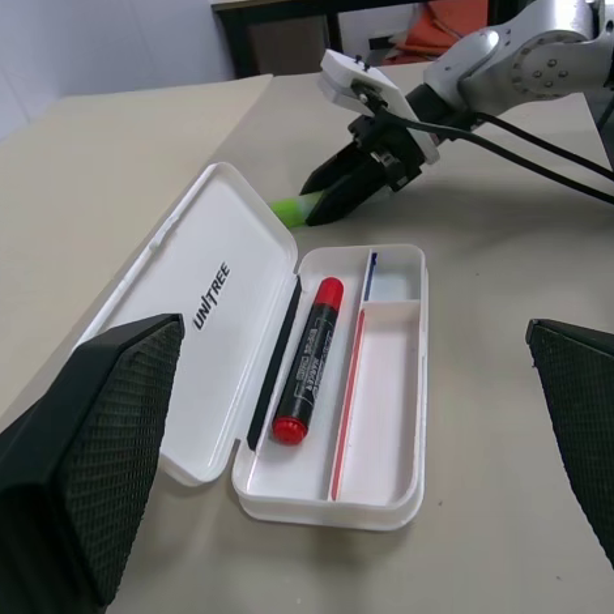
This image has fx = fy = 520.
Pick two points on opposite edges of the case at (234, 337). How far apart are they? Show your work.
Real span ≈ 15.8 cm
Endpoints: (118, 286), (425, 421)
Apparent span = √((425 - 118)² + (421 - 286)²) = 335 px
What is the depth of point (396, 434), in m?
0.266
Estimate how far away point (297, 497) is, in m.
0.248
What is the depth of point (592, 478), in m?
0.079
